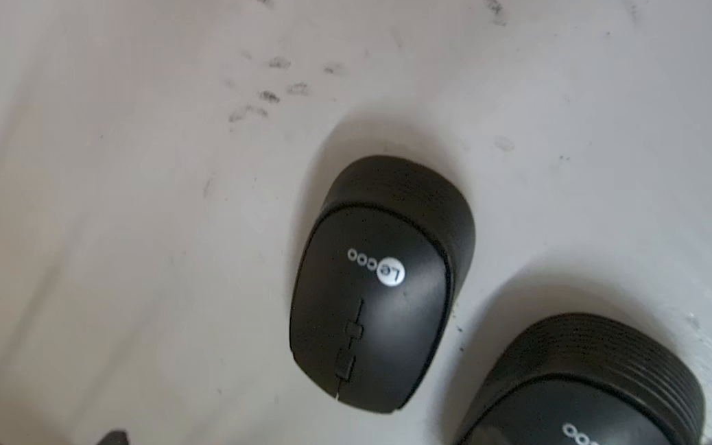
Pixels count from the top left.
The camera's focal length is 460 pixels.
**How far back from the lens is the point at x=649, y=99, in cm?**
15.8 cm.

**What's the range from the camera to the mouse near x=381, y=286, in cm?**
16.6 cm.

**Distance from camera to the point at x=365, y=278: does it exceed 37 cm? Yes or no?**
No.

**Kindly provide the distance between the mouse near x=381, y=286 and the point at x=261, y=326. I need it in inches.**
2.9 in.

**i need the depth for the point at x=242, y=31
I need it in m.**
0.188 m.

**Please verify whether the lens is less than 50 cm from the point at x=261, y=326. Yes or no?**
Yes.

